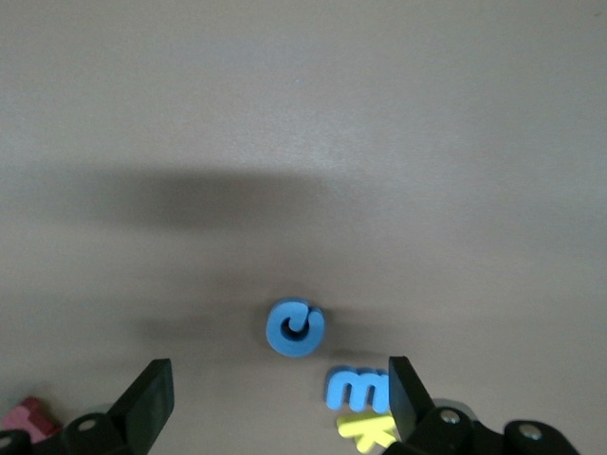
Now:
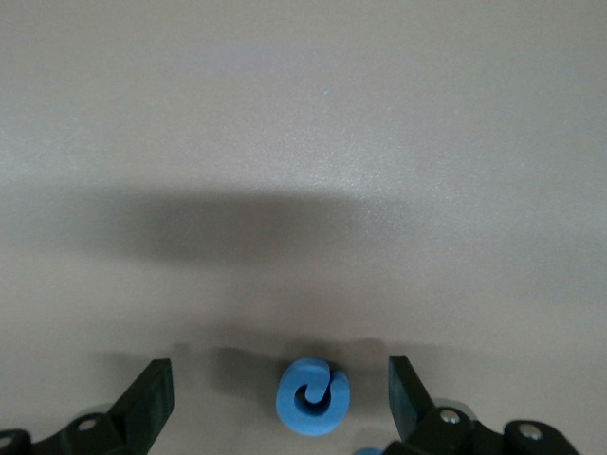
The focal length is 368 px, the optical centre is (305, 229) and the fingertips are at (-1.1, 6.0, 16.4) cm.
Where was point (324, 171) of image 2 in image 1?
[298, 146]
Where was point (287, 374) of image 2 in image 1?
[274, 309]
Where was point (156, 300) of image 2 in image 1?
[163, 259]
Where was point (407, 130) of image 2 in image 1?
[365, 111]
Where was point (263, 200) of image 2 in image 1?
[249, 171]
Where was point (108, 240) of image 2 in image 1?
[120, 210]
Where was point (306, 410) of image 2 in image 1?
[290, 337]
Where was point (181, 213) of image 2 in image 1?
[181, 185]
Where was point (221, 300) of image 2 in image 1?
[218, 257]
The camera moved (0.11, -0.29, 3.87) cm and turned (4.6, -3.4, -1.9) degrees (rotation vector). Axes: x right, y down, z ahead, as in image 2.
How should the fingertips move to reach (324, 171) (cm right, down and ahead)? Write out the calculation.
Same point in image 1: (298, 146)
Lens distortion: small
Without the rotation = (298, 146) rotated by (-4.6, 3.4, 1.9) degrees = (322, 177)
Shift in y = 177 − 171 = 6 px, too small to triangulate
Depth ≈ 16.0 cm
Right of the camera = (x − centre x) × depth / focal length = (324 − 305) × 16.0 / 368 = 0.8 cm
Down from the camera = (y − centre y) × depth / focal length = (171 − 229) × 16.0 / 368 = -2.5 cm
Offset = (right, down, depth) − fingertips = (0.8, -2.5, 16.0) − (-1.1, 6.0, 16.4) = (1.9, -8.5, -0.4) cm
If I closed now, would that point be between the fingertips? no
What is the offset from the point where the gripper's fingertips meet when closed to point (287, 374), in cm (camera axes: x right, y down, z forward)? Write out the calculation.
Same point in image 1: (274, 309)
Lens distortion: small
Without the rotation = (274, 309) rotated by (-4.6, 3.4, 1.9) degrees = (292, 339)
Shift in y = 339 − 374 = -35 px
Pixels from centre = 339 − 229 = 110 px
Depth = (focal length × move down − pixels from centre × move ahead) / shift = (368 × (-0.29) − 110 × 3.87) / (-35) = (-106.72 − 425.7) / (-35) = -532.42 / (-35) = 15.2 cm
Right of the camera = (x − centre x) × depth / focal length = (287 − 305) × 15.2 / 368 = -0.7 cm
Down from the camera = (y − centre y) × depth / focal length = (374 − 229) × 15.2 / 368 = 6.0 cm
Offset = (right, down, depth) − fingertips = (-0.7, 6.0, 15.2) − (-1.1, 6.0, 16.4) = (0.4, 0.0, -1.2) cm
If I closed now, would that point be between the fingertips? yes
